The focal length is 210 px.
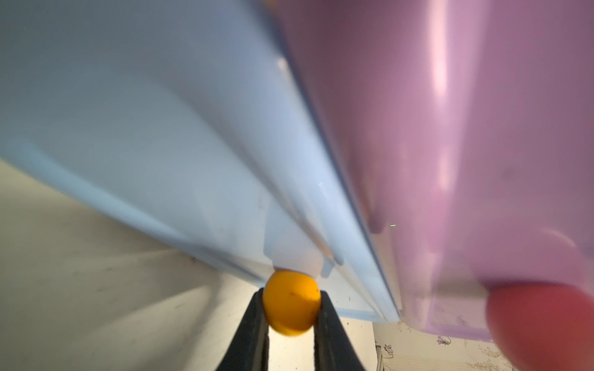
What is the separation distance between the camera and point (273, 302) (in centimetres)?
8.2

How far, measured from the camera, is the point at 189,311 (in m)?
0.088

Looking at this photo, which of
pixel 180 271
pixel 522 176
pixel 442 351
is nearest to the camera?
pixel 522 176

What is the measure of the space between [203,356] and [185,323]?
0.73 inches

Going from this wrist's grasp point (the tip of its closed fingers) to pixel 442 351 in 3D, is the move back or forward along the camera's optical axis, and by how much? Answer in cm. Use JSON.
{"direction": "forward", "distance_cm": 36.8}

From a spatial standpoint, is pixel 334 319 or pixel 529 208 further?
pixel 334 319

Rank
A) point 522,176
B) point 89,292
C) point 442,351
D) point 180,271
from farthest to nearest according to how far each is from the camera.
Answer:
point 442,351 → point 180,271 → point 89,292 → point 522,176

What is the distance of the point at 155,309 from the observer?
0.252ft

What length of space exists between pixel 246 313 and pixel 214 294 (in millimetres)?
30

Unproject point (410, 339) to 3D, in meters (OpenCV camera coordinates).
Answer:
(0.278, 0.345, 0.491)

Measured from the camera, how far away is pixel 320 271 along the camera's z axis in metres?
0.093

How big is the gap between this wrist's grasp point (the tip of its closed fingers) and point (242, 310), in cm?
3.9

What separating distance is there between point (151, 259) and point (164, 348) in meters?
0.032

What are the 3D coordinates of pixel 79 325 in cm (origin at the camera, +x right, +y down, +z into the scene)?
(-6.0, 3.8, 5.8)

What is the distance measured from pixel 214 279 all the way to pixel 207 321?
1.7cm

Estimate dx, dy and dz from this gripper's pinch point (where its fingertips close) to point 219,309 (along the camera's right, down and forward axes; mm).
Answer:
(-36, 8, 7)

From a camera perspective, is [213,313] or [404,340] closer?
[213,313]

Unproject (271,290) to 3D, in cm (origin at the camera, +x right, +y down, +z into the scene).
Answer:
(-0.9, 4.1, 8.5)

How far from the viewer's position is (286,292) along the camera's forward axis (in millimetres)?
83

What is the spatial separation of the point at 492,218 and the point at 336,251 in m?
0.045

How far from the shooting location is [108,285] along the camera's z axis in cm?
6.5

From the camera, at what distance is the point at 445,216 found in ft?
0.149

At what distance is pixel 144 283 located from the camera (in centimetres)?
7.5

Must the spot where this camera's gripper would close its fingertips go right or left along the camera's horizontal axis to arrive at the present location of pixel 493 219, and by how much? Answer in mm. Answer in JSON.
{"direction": "right", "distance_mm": 42}

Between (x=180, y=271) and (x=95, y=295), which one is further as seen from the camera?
(x=180, y=271)

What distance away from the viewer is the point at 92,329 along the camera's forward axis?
0.199 feet
